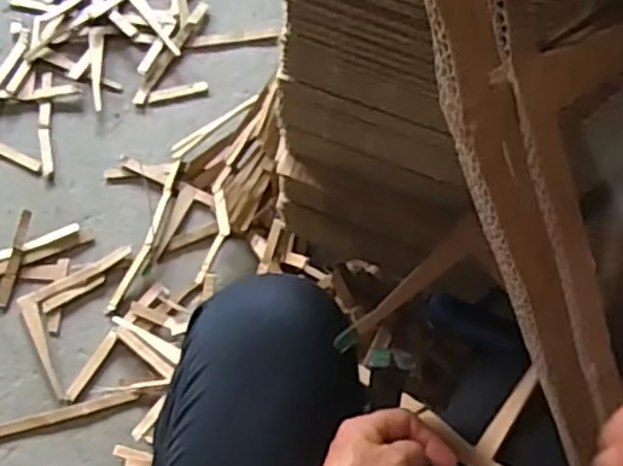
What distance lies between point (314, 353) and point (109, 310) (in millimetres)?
452

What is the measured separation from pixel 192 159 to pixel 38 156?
205mm

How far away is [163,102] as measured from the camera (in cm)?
97.3

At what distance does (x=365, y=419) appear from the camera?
1.525 feet

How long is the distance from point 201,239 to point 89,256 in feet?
0.467

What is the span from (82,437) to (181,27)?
1.880 feet

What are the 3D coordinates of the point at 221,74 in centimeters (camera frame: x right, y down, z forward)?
(-12.6, -21.8, 99.3)

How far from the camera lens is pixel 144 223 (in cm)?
88.5

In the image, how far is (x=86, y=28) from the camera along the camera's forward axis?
3.265 ft

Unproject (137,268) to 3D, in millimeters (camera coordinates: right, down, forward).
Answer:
(-219, 45, 873)

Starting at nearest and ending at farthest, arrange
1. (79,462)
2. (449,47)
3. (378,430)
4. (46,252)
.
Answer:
(449,47), (378,430), (79,462), (46,252)

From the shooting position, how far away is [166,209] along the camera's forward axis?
0.900 meters

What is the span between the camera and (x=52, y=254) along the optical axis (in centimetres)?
88.1

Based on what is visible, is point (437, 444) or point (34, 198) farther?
point (34, 198)

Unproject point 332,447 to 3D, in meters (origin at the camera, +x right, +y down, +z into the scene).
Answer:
(0.014, 0.141, 0.455)

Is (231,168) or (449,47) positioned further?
(231,168)

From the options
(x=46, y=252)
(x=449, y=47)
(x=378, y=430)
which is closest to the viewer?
(x=449, y=47)

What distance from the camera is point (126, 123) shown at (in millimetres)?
953

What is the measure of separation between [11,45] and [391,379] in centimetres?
75.1

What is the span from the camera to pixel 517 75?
255mm

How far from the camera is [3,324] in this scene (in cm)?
84.4

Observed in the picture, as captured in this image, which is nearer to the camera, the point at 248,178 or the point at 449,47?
the point at 449,47

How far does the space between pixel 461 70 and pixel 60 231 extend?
75.5 centimetres
